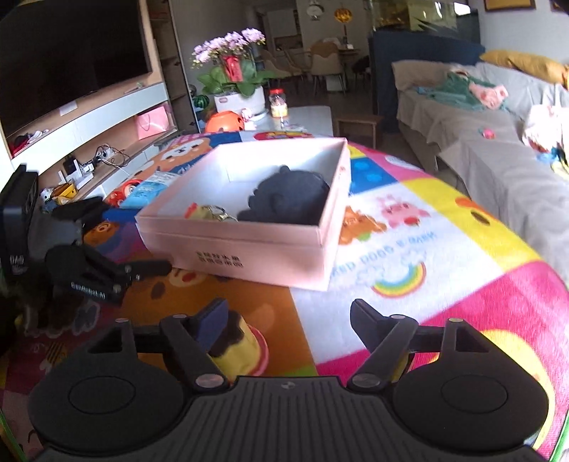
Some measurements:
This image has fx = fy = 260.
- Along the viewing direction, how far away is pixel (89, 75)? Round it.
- 1.3 m.
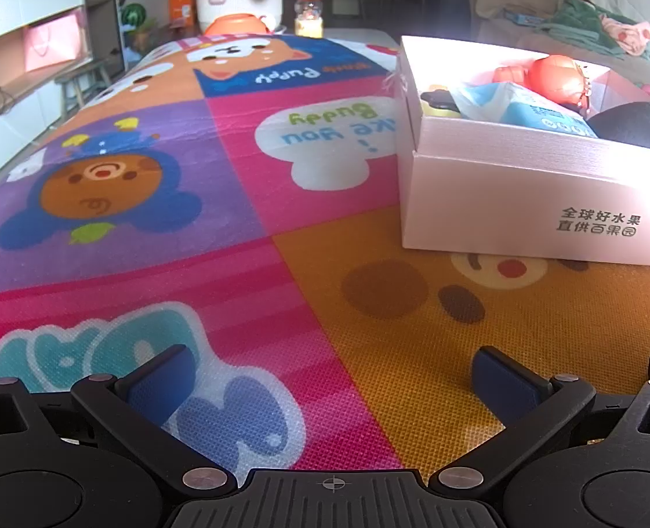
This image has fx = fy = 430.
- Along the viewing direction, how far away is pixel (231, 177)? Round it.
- 0.3 m.
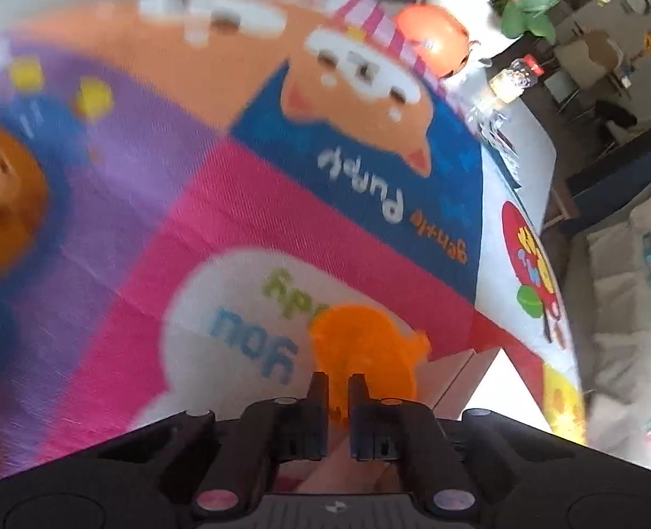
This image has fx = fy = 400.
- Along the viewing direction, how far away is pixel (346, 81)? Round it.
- 0.3 m.
